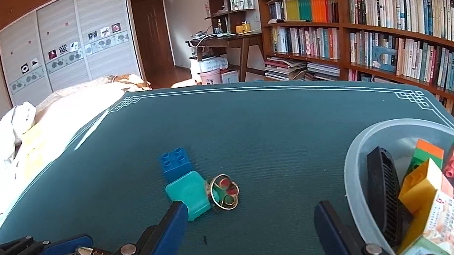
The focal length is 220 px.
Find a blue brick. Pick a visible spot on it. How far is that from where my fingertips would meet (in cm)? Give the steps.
Where the fingertips would meet: pixel (252, 208), depth ≈ 12.9 cm
Blue brick: pixel (176, 164), depth ≈ 23.3 cm
Ahead = object depth - fingertip depth = 23.3 - 12.9 = 10.4 cm
Right of the fingertips ≈ -8.1 cm
Down from the fingertips ≈ -1.7 cm
Distance = sqrt(ahead^2 + right^2 + down^2) = sqrt(10.4^2 + (-8.1)^2 + (-1.7)^2) = 13.3 cm
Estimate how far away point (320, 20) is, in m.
1.293
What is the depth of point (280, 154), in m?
0.256
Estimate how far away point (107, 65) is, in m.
2.686
